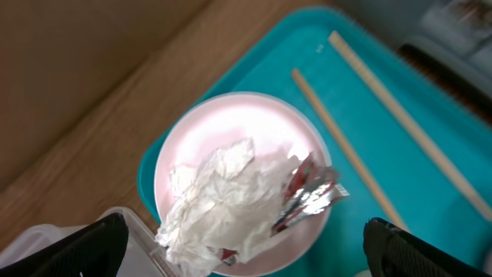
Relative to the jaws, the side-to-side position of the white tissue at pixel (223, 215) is 2.2 cm left.
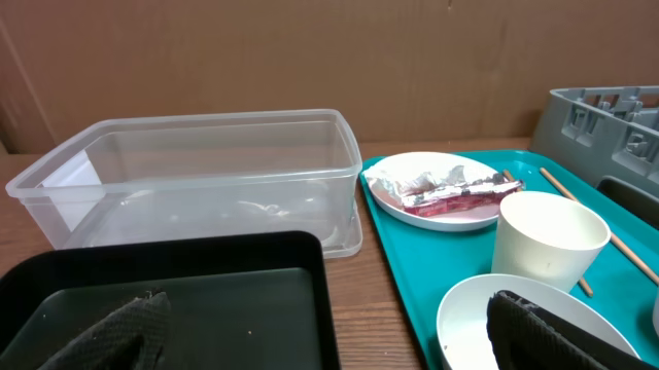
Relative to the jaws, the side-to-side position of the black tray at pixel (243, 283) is 8.3 cm left.
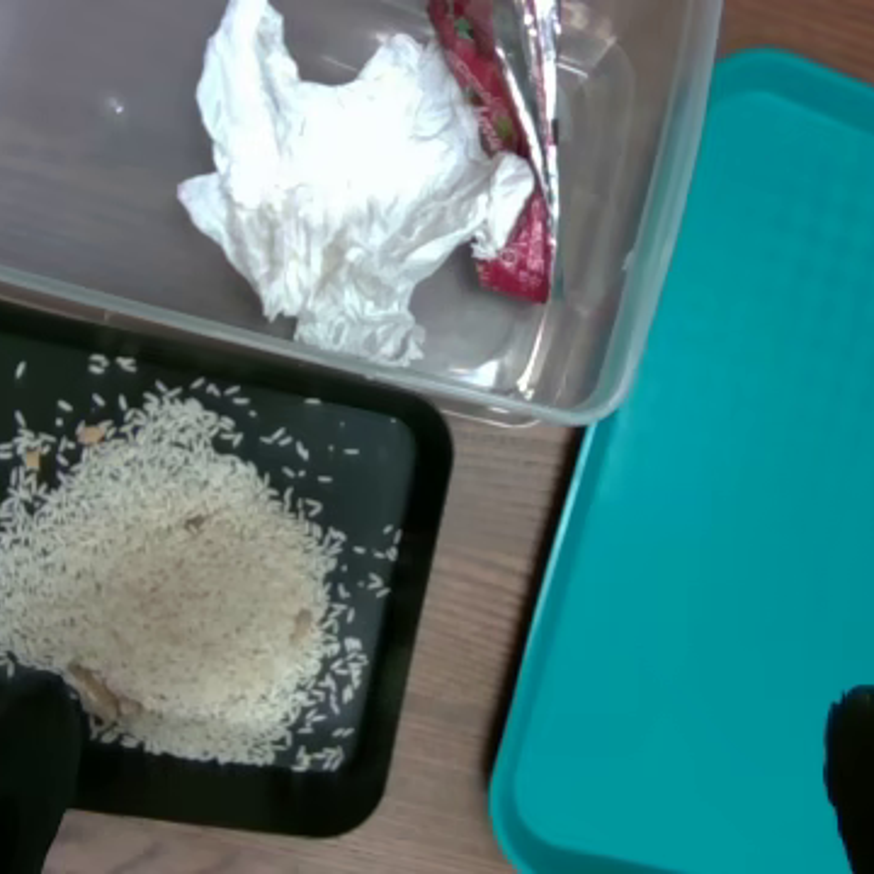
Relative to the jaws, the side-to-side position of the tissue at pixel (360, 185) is 4.0 cm left.
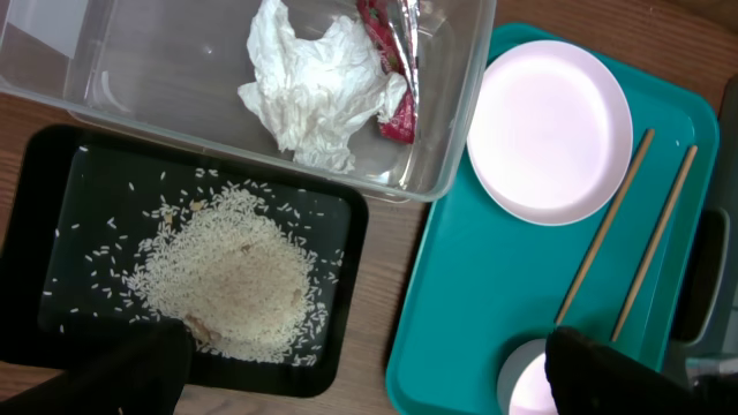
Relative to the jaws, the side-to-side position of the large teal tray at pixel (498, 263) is 13.5 cm right.
